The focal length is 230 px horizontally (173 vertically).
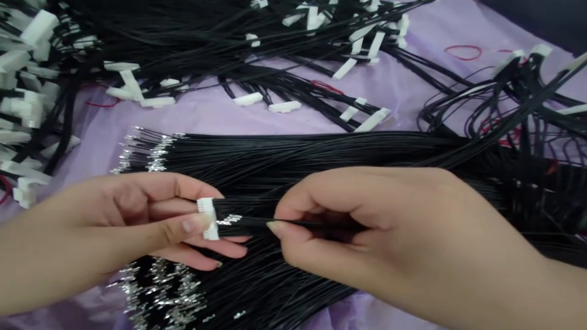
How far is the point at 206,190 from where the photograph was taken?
0.124 meters

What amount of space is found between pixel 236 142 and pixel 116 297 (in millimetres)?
171

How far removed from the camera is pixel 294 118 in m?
0.240

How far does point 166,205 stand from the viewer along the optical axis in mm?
113

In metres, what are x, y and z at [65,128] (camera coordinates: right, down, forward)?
(-0.190, -0.043, 0.164)

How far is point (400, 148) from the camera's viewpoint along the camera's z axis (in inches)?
8.04

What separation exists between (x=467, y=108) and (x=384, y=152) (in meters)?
0.095

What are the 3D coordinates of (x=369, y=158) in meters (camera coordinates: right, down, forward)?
(0.058, -0.005, 0.204)

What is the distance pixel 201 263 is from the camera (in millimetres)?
110

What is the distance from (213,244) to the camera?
0.120 meters

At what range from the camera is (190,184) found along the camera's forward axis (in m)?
0.121

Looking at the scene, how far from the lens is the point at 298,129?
22.7cm

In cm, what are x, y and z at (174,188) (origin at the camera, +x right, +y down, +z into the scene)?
(-6.6, 1.7, 11.6)

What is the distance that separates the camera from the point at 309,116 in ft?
0.806
